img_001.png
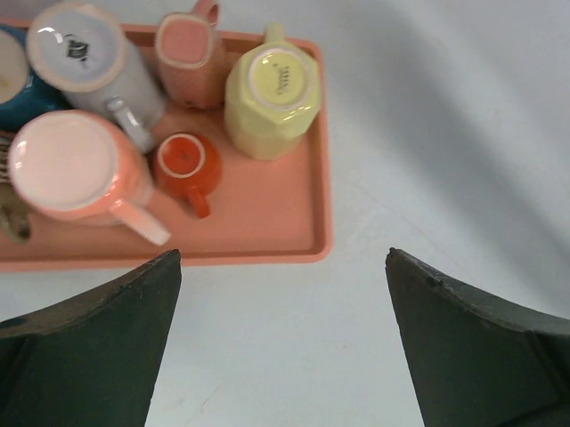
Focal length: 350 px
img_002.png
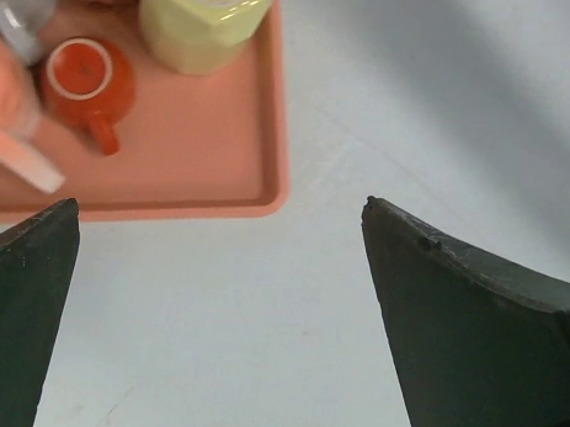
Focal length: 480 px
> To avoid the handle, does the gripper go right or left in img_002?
right
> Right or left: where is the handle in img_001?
left
